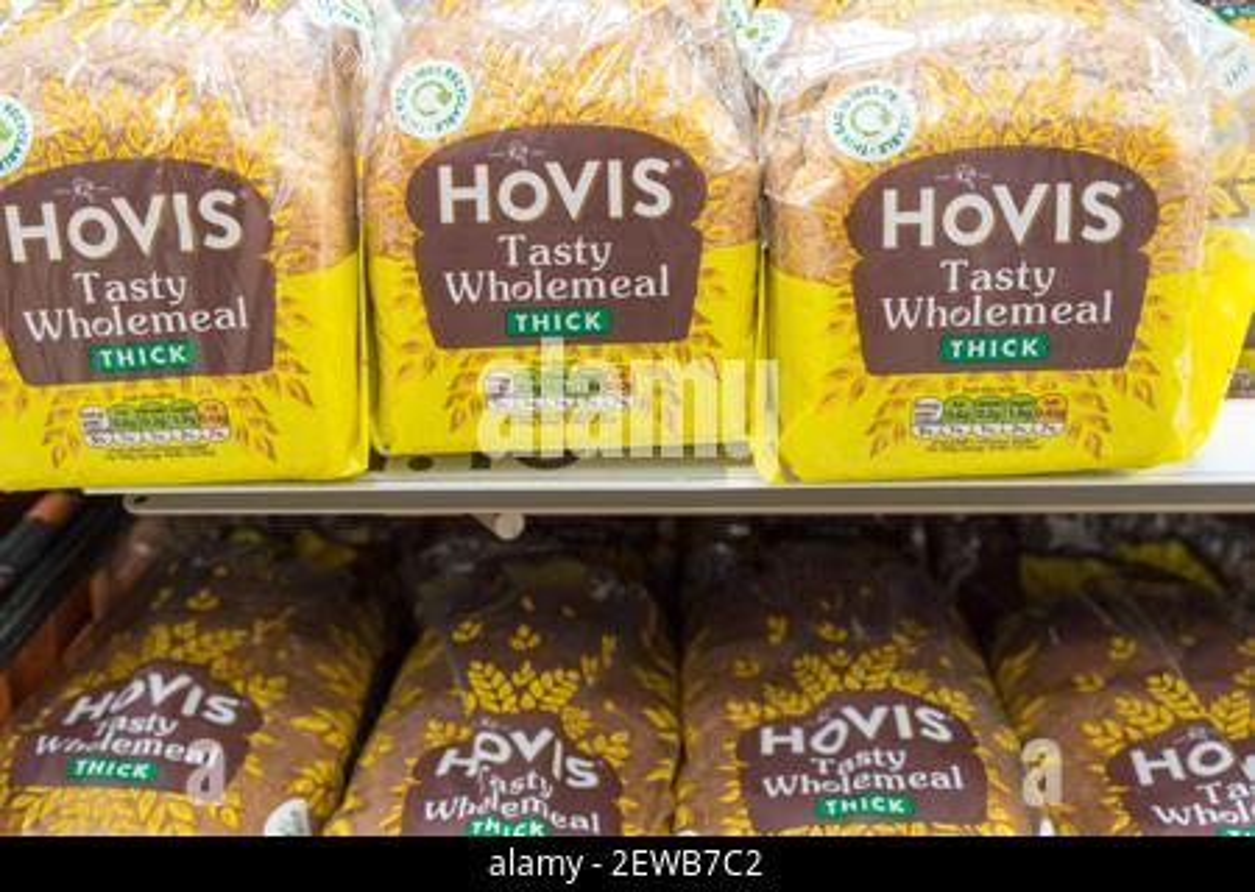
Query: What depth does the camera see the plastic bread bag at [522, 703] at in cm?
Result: about 68.7 cm
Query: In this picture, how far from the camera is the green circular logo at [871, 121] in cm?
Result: about 56.0 cm
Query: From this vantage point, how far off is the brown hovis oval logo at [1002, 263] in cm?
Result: about 56.6 cm
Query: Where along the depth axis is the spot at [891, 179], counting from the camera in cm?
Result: about 56.1 cm
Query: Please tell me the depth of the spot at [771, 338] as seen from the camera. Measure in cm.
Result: about 59.7 cm
